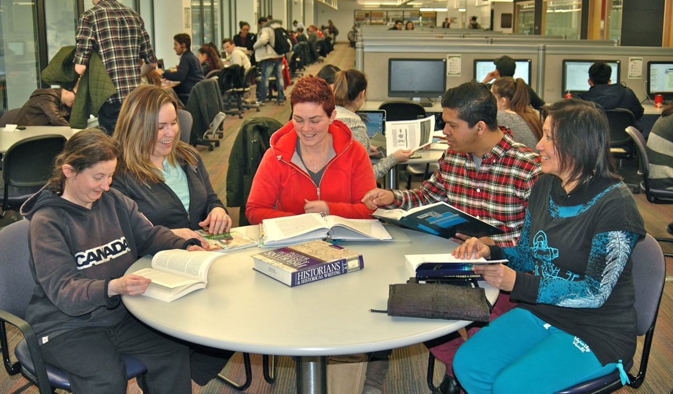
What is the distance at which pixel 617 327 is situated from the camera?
1612 millimetres

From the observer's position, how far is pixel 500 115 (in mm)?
3559

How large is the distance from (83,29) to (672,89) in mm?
5156

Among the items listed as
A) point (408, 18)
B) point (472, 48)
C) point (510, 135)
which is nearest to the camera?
point (510, 135)

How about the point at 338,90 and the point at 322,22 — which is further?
the point at 322,22

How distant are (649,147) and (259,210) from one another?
108 inches

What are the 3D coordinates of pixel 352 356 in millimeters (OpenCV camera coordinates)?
(51, 504, 1936)

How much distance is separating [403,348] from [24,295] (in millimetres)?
1684

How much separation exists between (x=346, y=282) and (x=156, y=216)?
86 cm

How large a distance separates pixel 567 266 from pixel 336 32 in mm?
30513

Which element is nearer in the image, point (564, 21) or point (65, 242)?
point (65, 242)

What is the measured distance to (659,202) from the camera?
3795mm

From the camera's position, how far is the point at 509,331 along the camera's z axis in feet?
5.61

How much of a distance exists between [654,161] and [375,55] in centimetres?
271

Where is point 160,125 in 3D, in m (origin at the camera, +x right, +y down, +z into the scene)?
(-0.64, -0.26, 2.21)

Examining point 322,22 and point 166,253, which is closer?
point 166,253

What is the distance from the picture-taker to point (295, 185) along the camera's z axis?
2373 mm

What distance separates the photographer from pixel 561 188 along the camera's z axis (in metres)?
1.74

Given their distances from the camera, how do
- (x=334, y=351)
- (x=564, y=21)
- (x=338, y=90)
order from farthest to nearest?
(x=564, y=21) > (x=338, y=90) > (x=334, y=351)

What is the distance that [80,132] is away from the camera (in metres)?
1.77

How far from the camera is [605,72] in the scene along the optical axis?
530cm

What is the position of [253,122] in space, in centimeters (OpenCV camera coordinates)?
(-43, -39, 318)

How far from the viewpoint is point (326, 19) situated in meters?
37.3
